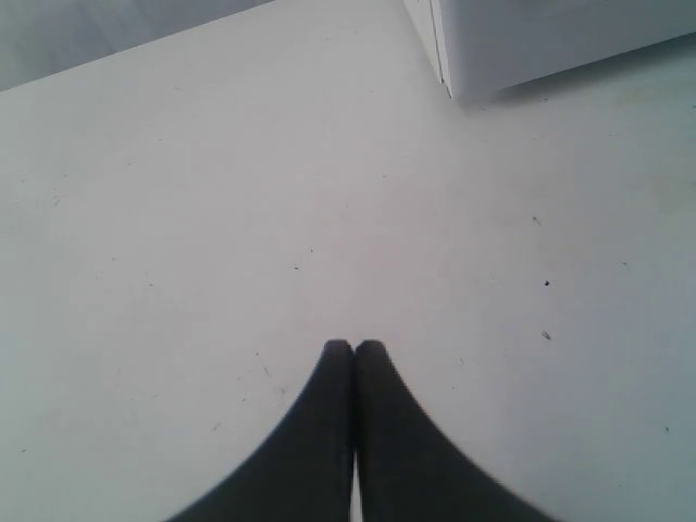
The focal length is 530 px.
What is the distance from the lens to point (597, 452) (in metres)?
0.22

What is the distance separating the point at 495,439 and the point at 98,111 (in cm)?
53.8

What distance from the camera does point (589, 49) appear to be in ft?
1.30

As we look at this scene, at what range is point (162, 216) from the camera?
0.43 m

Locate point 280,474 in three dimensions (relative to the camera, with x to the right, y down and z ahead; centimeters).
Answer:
(-0.8, 3.0, 6.9)

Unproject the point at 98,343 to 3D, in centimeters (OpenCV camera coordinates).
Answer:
(-16.0, 6.9, 34.9)

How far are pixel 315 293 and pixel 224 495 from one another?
266 mm

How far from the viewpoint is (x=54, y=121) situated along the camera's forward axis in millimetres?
603

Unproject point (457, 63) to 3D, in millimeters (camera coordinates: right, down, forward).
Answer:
(81, -126, 391)

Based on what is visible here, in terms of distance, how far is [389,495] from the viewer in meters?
0.06

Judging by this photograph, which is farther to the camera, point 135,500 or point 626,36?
point 626,36

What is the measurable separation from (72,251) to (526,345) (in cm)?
35.0

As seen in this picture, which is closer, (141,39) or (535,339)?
(535,339)

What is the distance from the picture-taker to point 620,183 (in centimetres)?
33.2

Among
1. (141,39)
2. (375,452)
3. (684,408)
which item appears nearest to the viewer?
(375,452)

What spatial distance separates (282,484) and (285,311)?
10.26 inches

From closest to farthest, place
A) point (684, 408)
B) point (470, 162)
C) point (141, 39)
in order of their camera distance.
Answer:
point (684, 408), point (470, 162), point (141, 39)

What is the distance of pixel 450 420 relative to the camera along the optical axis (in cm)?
24.7

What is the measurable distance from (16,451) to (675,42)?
526 mm

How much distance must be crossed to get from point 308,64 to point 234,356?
1.117 feet

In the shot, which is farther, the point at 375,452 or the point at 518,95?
the point at 518,95

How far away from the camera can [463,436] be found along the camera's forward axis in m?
0.24

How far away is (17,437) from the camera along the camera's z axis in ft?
1.01
